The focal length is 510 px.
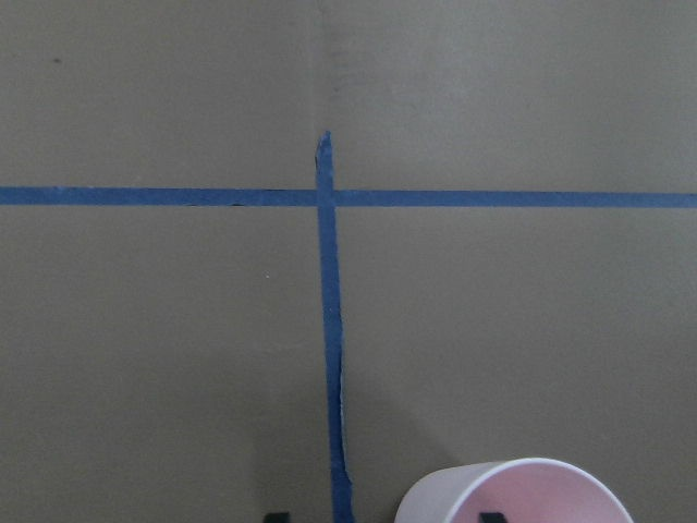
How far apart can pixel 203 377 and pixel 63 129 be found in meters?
0.149

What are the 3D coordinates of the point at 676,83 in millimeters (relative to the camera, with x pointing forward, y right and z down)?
(346, 225, -124)

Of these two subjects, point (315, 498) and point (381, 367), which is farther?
point (381, 367)

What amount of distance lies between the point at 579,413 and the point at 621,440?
26mm

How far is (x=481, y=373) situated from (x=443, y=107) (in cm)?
15.8

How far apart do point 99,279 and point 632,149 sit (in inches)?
12.67

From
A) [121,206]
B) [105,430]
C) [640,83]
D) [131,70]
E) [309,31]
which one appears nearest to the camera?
[105,430]

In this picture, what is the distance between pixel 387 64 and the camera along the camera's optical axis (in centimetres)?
30.9

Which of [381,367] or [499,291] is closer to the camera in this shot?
[381,367]

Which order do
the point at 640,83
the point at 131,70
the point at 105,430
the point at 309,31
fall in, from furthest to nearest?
the point at 640,83 → the point at 309,31 → the point at 131,70 → the point at 105,430

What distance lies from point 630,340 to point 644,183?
0.102 meters

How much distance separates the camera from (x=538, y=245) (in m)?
0.292

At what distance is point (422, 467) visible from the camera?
0.809 feet

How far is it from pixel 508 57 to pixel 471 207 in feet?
0.369

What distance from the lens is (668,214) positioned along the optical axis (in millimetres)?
314

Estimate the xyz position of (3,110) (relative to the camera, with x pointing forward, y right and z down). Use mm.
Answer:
(260, -178, -79)

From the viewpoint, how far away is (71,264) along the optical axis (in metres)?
0.244

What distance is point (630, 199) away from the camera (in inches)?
12.26

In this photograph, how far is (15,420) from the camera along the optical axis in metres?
0.222

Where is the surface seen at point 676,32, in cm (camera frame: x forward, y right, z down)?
(36.1, 23.5, -16.7)

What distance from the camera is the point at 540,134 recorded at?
0.314 metres

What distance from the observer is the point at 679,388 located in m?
0.282

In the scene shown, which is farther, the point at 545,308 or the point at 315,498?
the point at 545,308
